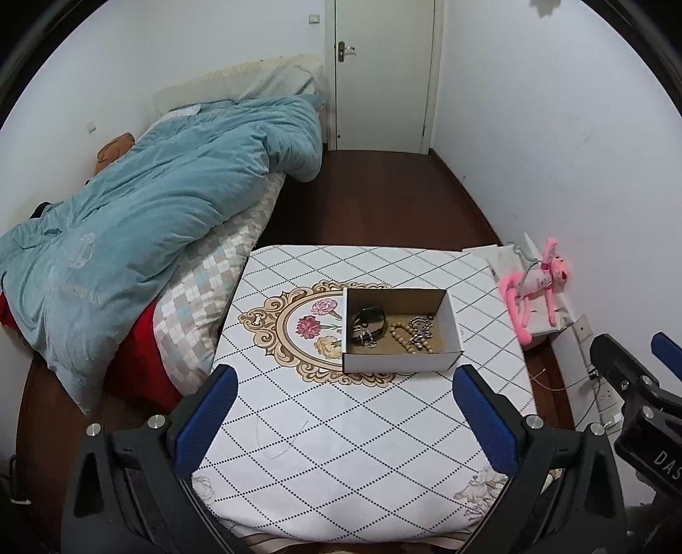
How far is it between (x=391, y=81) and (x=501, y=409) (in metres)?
2.363

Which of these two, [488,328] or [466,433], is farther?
[488,328]

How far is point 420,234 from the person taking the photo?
4.432 feet

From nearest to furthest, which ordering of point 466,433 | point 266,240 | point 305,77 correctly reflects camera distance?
point 466,433
point 266,240
point 305,77

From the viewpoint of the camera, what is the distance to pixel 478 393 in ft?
0.276

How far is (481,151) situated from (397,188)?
642 mm

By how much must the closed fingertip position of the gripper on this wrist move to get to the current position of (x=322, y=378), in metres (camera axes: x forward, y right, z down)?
(0.264, -0.033, 0.104)

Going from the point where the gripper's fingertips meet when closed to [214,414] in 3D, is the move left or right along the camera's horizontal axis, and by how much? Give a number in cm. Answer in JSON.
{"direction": "left", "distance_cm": 4.9}

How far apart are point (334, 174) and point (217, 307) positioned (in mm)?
1589

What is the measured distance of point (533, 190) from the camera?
33.66 inches

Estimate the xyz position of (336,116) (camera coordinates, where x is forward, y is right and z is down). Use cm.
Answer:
(189.3, -5.9, -149.0)

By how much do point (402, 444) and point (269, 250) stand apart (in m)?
0.485

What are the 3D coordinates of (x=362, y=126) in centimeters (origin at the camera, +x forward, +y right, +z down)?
(197.1, 16.4, -143.0)

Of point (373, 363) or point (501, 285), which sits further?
point (501, 285)

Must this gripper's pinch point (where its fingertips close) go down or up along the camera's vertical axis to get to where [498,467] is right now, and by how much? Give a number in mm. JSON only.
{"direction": "down", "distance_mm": 25}

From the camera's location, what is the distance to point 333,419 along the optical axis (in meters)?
0.351

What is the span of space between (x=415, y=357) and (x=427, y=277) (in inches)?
9.14

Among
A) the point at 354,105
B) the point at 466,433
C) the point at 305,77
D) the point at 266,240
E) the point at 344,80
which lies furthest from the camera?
the point at 354,105

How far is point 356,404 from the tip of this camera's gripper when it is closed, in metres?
0.275

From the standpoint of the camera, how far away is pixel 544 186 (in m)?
0.768

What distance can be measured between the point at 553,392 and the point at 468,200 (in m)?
1.286

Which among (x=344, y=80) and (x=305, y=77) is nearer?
(x=305, y=77)

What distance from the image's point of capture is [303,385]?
38.6cm

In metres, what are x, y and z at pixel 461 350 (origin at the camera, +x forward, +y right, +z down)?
(0.347, 0.171, 0.088)

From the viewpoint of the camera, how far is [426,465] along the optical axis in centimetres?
30.0

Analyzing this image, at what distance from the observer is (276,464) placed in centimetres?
30.2

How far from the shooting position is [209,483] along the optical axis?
268 mm
